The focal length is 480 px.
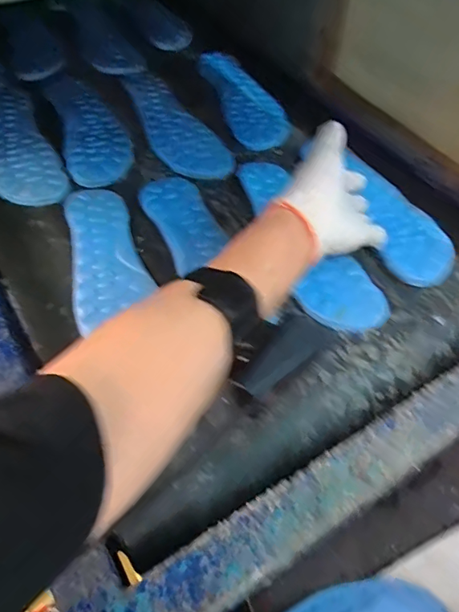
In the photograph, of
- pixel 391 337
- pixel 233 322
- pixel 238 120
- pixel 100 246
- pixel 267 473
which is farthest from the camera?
pixel 238 120

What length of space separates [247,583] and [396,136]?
614mm

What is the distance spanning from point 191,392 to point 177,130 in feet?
1.511

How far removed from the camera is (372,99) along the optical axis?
69.4 centimetres

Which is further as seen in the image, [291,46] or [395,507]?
[291,46]

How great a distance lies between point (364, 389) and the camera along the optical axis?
434 mm

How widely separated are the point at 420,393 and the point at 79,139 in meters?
0.500

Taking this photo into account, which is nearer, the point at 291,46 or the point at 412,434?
the point at 412,434

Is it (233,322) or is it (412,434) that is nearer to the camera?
(233,322)

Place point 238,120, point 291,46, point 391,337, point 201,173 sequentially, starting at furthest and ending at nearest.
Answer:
1. point 291,46
2. point 238,120
3. point 201,173
4. point 391,337

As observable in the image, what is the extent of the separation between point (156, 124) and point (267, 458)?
0.465m

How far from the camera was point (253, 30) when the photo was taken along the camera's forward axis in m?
0.779

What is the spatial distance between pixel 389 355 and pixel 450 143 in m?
0.342

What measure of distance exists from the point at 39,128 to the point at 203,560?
1.958 ft

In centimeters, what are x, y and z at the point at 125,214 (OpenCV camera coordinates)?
(-12.0, -10.6, 55.1)

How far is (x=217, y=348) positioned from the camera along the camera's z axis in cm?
30.0

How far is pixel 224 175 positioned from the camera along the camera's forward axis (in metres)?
0.597

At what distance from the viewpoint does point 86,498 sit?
228 mm

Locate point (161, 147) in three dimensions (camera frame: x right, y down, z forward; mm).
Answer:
(-87, -204, 617)

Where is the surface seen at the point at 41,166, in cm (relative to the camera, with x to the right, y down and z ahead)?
(-23.1, -17.1, 58.9)

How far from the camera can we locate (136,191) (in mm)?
573

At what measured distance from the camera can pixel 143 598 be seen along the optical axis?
1.055 ft

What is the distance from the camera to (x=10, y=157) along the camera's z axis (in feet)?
1.979
